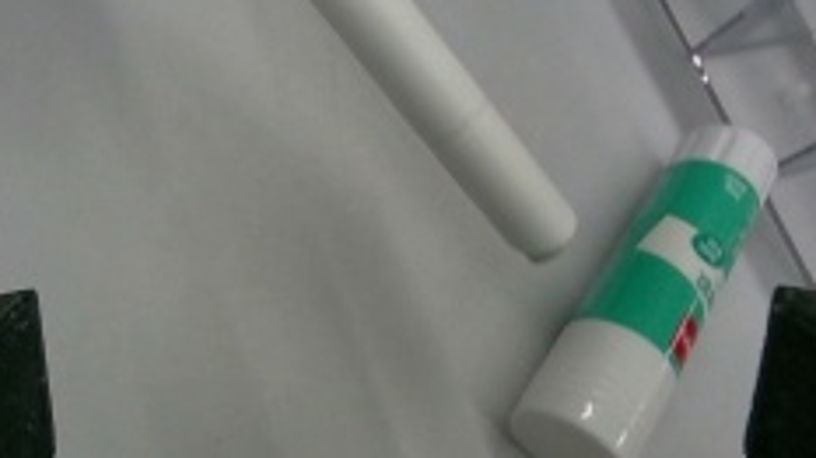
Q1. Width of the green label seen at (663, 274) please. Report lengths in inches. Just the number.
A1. 0.9

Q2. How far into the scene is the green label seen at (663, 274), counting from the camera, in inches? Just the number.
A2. 6.5

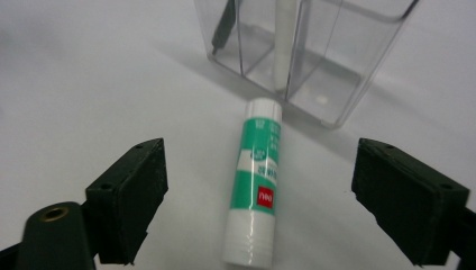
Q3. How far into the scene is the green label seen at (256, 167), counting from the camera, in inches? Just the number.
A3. 5.3

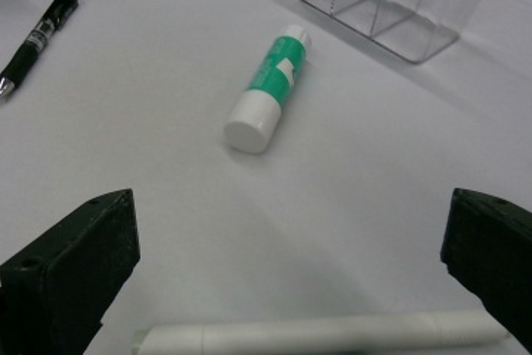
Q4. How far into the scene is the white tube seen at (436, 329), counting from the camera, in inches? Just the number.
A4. 5.2

